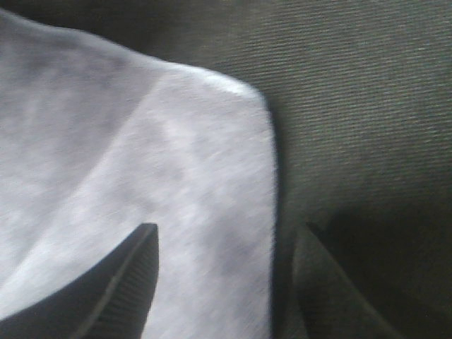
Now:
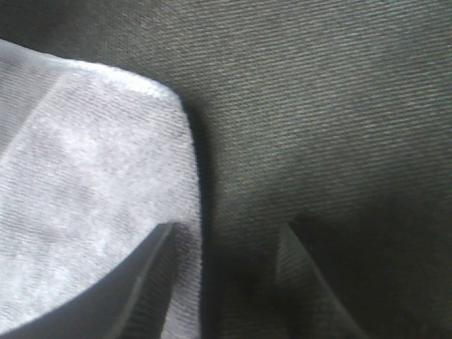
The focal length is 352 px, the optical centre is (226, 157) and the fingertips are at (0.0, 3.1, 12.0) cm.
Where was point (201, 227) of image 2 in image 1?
[275, 210]
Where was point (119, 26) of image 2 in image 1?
[211, 35]
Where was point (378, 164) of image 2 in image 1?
[437, 166]
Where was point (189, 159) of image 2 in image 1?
[269, 152]
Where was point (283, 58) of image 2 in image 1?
[354, 67]
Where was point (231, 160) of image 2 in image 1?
[302, 155]
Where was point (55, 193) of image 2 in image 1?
[156, 172]
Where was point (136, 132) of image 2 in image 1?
[225, 126]
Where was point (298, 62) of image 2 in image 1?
[367, 72]
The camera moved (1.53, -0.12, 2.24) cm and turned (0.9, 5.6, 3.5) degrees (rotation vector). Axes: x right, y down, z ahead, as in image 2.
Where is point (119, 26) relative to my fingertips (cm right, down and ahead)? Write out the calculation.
Same point in image 1: (211, 35)
Lens distortion: small
Corrected for the turn = (211, 35) rotated by (-0.9, -5.6, -3.5) degrees = (169, 42)
Shift in x = 169 - 119 = 50 px
Pixels from centre = 169 - 226 = -57 px
Depth = (focal length × move right - pixels from centre × move ahead) / shift = (352 × 1.53 - (-57) × 2.24) / 50 = (538.56 - (-127.68)) / 50 = 666.24 / 50 = 13.3 cm
Right of the camera = (x - centre x) × depth / focal length = (119 - 226) × 13.3 / 352 = -4.0 cm
Down from the camera = (y - centre y) × depth / focal length = (26 - 157) × 13.3 / 352 = -4.9 cm
From the fingertips = (right, down, depth) - fingertips = (-4.0, -4.9, 13.3) - (0.0, 3.1, 12.0) = (-4.0, -8.0, 1.3) cm
Between the fingers? no
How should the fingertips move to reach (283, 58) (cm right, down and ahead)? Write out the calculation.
Same point in image 1: (354, 67)
Lens distortion: small
Corrected for the turn = (354, 67) rotated by (-0.9, -5.6, -3.5) degrees = (311, 69)
Shift in x = 311 - 283 = 28 px
Pixels from centre = 311 - 226 = 85 px
Depth = (focal length × move right - pixels from centre × move ahead) / shift = (352 × 1.53 - 85 × 2.24) / 28 = (538.56 - 190.4) / 28 = 348.16 / 28 = 12.4 cm
Right of the camera = (x - centre x) × depth / focal length = (283 - 226) × 12.4 / 352 = 2.0 cm
Down from the camera = (y - centre y) × depth / focal length = (58 - 157) × 12.4 / 352 = -3.5 cm
From the fingertips = (right, down, depth) - fingertips = (2.0, -3.5, 12.4) - (0.0, 3.1, 12.0) = (2.0, -6.6, 0.4) cm
Between the fingers? no
